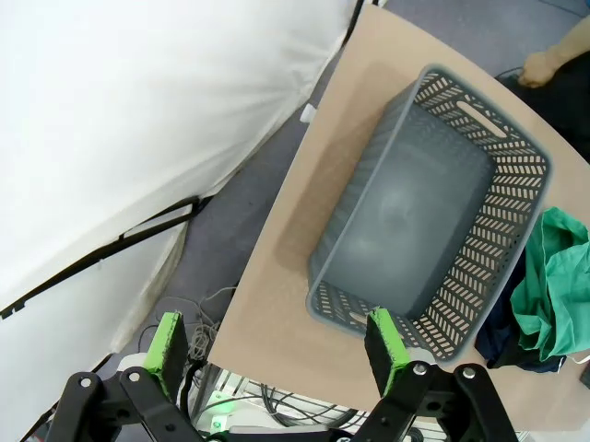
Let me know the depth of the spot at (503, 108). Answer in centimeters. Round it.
44 centimeters
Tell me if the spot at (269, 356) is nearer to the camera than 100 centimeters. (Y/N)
Y
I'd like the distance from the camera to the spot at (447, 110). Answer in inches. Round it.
15 inches
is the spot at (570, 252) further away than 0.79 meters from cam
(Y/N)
N
